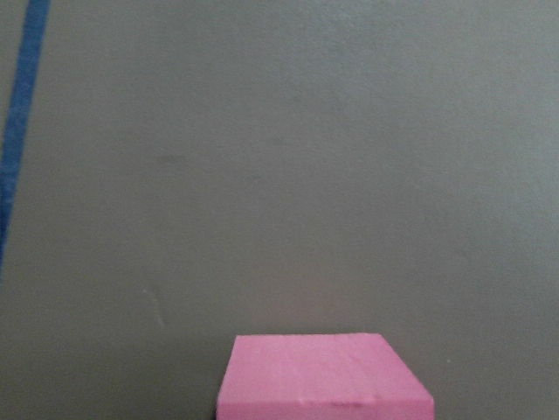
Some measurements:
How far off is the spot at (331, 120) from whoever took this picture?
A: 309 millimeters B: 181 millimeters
B
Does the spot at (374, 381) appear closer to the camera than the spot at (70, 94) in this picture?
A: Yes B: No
A
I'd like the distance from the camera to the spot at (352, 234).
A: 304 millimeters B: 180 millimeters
B
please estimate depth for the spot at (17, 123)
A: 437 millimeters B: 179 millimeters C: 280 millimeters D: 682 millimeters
B
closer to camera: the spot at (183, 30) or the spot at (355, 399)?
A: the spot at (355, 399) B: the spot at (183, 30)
A
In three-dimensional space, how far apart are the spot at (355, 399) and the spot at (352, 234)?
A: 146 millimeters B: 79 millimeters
B
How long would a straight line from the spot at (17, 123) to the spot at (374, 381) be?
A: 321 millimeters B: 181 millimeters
B
